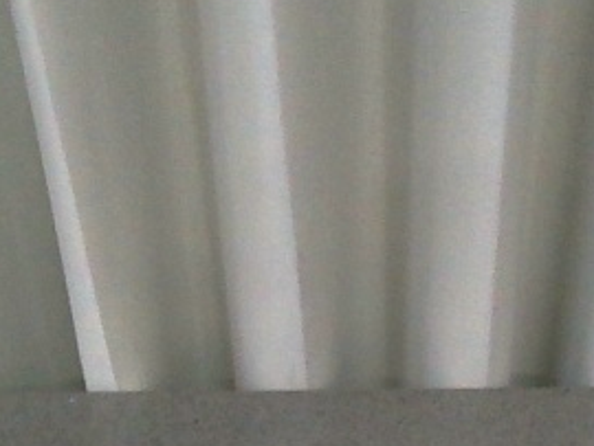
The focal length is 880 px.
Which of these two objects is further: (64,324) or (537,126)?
(64,324)

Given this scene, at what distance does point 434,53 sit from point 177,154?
20.0cm

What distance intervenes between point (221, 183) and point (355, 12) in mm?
148

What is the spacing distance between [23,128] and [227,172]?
0.504 ft

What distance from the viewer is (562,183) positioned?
2.119 ft

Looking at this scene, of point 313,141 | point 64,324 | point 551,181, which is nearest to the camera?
point 313,141

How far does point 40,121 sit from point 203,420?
233mm

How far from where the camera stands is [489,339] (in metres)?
0.642

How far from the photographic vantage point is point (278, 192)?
59.6cm

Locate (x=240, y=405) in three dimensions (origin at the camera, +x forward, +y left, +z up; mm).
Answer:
(645, 41, -136)

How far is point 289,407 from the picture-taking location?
2.093 feet

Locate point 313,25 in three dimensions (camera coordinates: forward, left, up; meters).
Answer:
(0.574, -0.011, 0.124)

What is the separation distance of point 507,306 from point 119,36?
1.072 feet

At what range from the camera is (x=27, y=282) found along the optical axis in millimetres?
694

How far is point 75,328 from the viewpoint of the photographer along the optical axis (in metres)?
0.655

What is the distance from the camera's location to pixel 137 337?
26.25 inches

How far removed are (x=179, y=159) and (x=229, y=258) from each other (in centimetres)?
8.1

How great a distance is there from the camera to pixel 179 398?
0.656 m

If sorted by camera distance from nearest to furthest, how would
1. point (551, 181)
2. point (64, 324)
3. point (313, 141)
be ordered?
point (313, 141), point (551, 181), point (64, 324)

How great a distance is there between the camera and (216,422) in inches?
24.58

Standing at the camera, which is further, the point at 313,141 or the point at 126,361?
the point at 126,361

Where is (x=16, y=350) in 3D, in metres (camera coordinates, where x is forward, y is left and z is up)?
(0.703, 0.222, -0.103)
